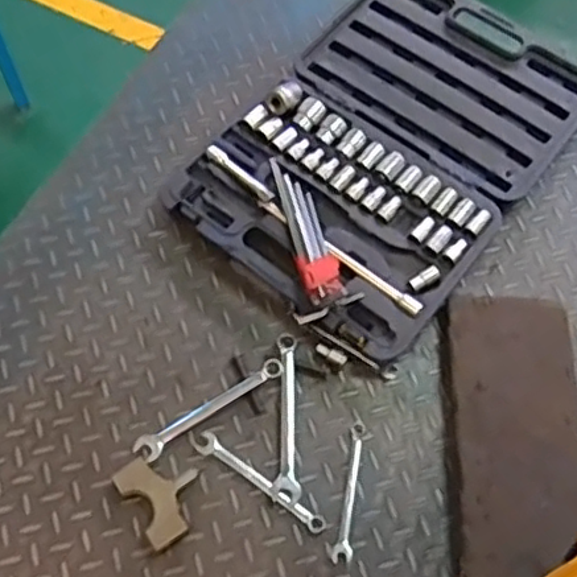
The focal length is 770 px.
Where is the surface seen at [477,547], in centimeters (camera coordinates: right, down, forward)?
(19.9, 27.3, 82.9)

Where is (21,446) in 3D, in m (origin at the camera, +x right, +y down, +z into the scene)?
(-0.306, 0.182, 0.872)

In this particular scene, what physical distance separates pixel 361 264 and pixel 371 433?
8.09 inches

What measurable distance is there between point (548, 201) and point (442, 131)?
0.172m

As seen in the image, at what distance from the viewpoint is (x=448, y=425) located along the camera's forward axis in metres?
0.893

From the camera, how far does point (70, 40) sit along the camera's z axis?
213.4cm

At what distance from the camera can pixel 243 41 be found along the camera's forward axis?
117.0 cm

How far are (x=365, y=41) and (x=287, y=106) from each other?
184 millimetres

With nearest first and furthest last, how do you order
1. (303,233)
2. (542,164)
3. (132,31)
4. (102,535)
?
(102,535), (303,233), (542,164), (132,31)

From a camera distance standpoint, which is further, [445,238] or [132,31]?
[132,31]

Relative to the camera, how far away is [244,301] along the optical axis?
3.211 feet

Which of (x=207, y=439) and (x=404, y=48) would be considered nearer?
(x=207, y=439)

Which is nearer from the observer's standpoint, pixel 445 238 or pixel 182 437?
pixel 182 437

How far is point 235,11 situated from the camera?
3.883 feet

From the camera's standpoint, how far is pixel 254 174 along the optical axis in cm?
101.0

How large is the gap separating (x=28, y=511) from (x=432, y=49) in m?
0.842

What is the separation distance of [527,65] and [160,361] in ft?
2.227

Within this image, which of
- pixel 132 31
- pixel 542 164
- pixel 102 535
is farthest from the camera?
pixel 132 31

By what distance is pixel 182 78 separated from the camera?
113.8 centimetres

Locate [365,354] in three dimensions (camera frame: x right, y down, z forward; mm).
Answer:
(92, 79, 932)

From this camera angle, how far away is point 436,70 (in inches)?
44.62

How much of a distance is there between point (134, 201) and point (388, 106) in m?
0.383

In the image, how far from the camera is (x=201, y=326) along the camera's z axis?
956 millimetres
